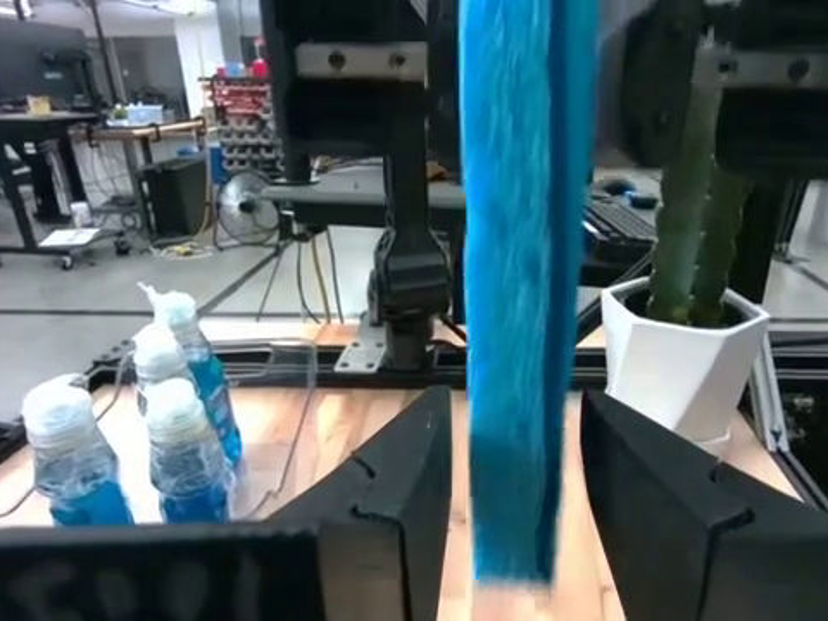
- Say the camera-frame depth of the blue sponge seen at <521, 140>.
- 8.4cm
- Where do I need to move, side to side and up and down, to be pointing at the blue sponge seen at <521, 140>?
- 0.2cm to the left, then 5.2cm up
